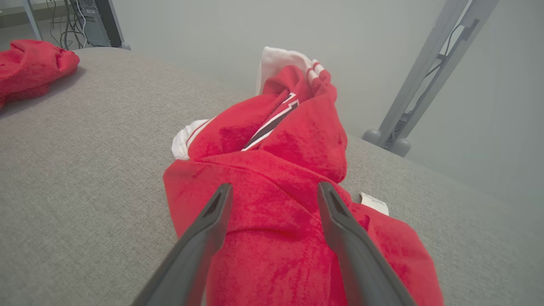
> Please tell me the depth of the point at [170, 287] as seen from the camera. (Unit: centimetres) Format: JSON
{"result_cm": 5.6}
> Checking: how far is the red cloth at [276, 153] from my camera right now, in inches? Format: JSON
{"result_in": 5.0}
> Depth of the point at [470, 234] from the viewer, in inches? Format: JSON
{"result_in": 7.4}
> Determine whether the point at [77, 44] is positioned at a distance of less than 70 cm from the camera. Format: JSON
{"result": false}
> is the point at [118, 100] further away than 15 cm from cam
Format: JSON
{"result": true}
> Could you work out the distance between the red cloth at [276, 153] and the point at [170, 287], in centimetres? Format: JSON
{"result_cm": 8.8}
